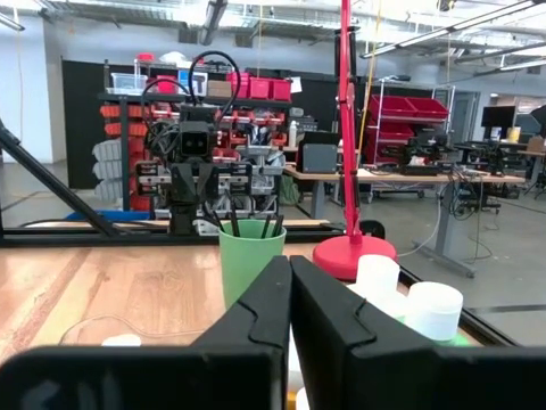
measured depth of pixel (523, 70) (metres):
5.45
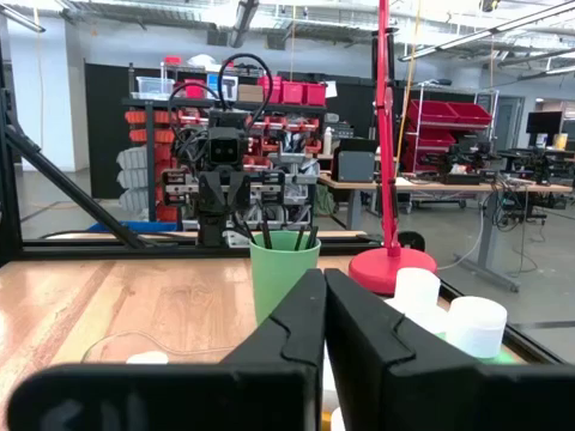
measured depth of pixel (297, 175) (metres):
2.22
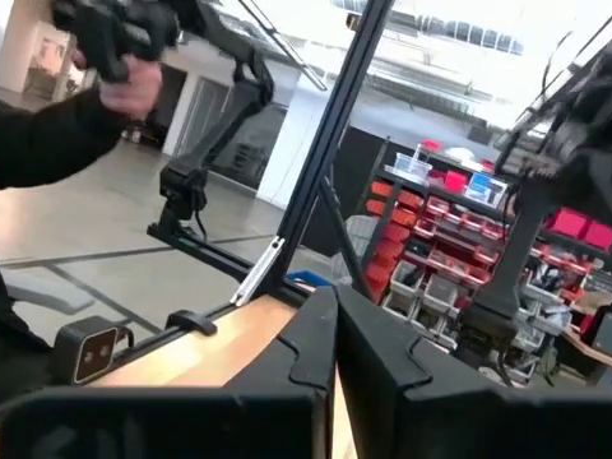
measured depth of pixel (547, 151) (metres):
0.40
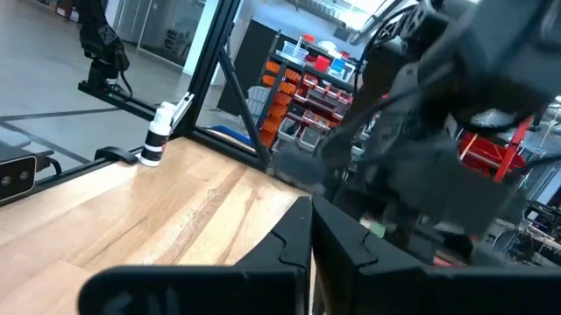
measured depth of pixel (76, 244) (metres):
0.28
